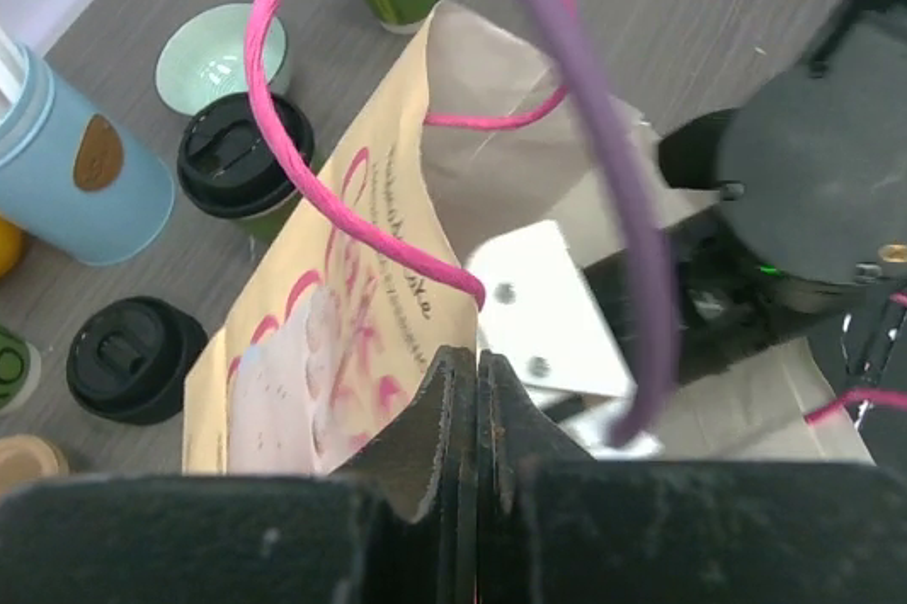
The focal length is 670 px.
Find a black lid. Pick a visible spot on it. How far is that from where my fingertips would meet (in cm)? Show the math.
Where the fingertips would meet: pixel (475, 361), depth ~ 14.9 cm
Black lid: pixel (135, 351), depth ~ 45.7 cm
Ahead = object depth - fingertip depth = 45.7 - 14.9 = 30.8 cm
Right of the fingertips ~ -24.1 cm
Down from the fingertips ~ 3.1 cm
Distance = sqrt(ahead**2 + right**2 + down**2) = sqrt(30.8**2 + (-24.1)**2 + 3.1**2) = 39.2 cm
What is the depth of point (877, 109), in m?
0.153
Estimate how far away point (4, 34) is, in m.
0.413
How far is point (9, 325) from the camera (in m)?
0.530
